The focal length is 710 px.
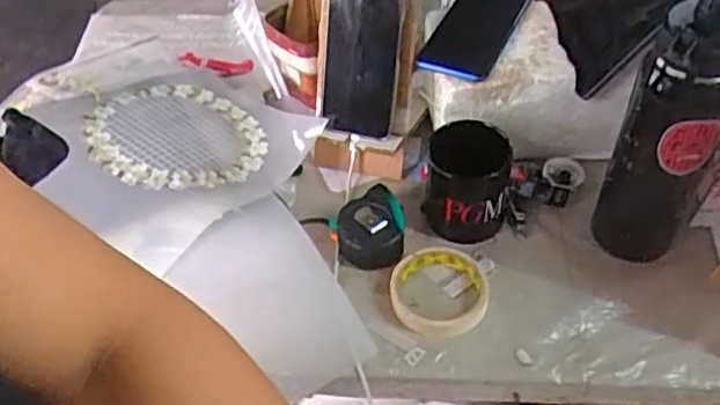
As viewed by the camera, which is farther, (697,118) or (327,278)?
(327,278)

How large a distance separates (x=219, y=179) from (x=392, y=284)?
212mm

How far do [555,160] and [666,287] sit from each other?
0.589 ft

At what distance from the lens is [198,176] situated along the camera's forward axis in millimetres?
735

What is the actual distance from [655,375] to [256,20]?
65.7 centimetres

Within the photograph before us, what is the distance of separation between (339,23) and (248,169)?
0.182 m

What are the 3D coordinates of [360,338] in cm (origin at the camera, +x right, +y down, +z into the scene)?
(0.1, 12.6, 65.4)

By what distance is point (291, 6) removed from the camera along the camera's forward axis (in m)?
0.884

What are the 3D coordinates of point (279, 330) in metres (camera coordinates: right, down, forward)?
(-0.076, 0.121, 0.672)

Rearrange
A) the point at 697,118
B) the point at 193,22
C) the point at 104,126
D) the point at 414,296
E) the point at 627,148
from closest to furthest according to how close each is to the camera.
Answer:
the point at 697,118, the point at 627,148, the point at 414,296, the point at 104,126, the point at 193,22

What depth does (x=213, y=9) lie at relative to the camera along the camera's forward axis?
104.9 centimetres

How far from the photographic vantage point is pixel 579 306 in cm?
67.6

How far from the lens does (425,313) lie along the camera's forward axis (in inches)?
26.97

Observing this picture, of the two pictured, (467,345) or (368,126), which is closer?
(467,345)

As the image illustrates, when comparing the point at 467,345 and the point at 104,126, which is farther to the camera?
the point at 104,126

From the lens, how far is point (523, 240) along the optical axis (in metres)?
0.735

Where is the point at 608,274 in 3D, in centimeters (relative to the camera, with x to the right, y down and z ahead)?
(24.5, 7.1, 69.9)

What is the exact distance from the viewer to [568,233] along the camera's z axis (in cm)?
73.3

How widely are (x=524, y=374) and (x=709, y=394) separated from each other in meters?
0.162

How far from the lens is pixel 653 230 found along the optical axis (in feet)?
2.444

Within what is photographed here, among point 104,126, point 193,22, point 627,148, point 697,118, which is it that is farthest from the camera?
point 193,22

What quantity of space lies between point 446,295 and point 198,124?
350 millimetres

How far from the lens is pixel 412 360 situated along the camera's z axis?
2.138ft
